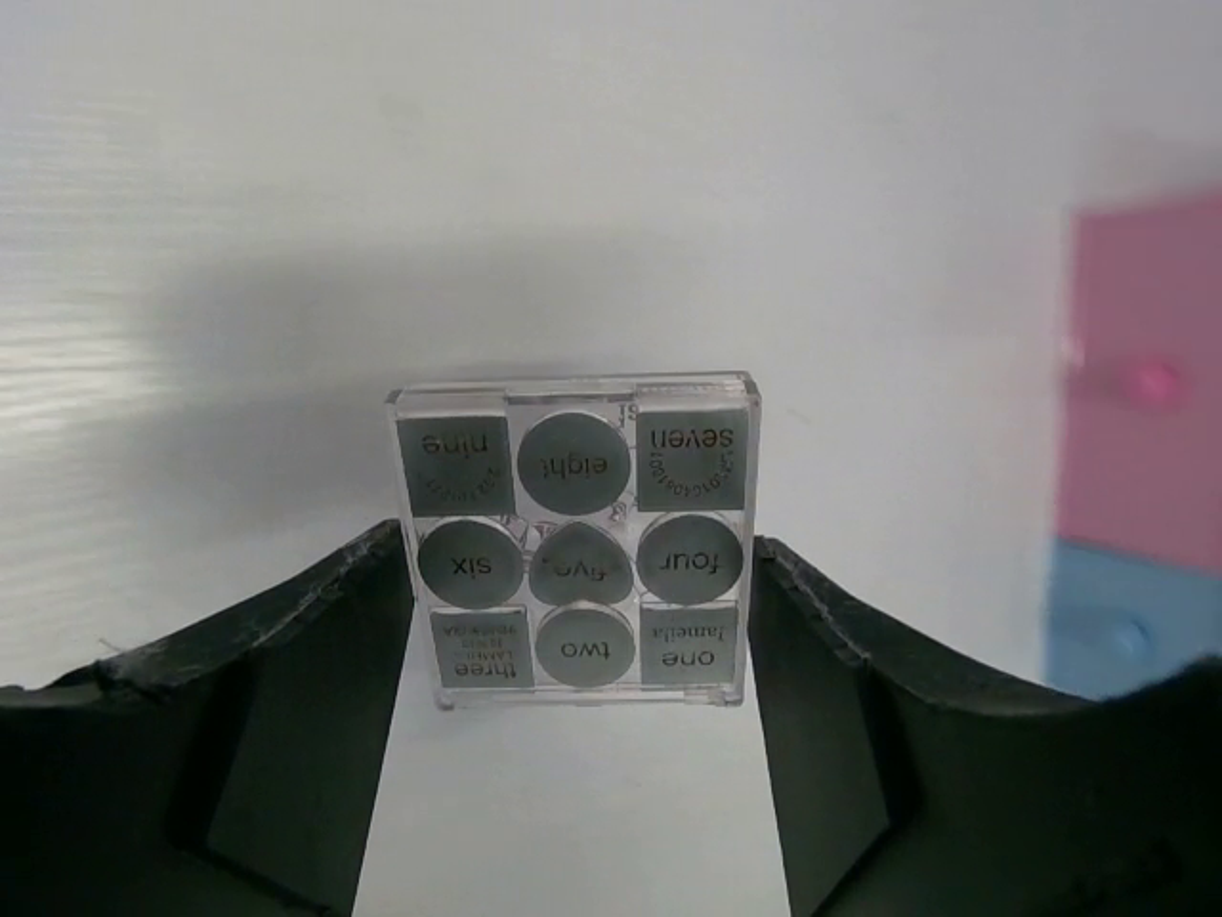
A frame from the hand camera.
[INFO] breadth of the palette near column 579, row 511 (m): 0.063
